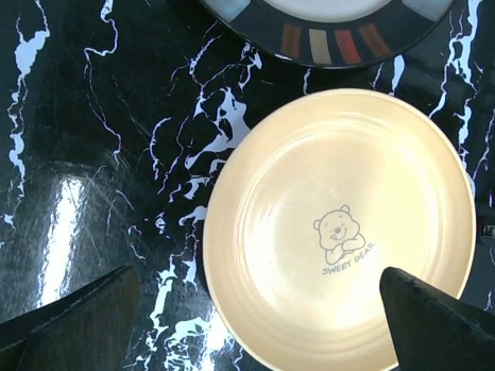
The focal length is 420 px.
how far sideways is the peach plate near (341, 231) from the tool tip
I need it in inches.
Answer: 2.1 in right
Project the fingertip-to-peach plate near (341, 231) vector onto the approach axis: how long is it (inches)?
Answer: Around 4.3 in
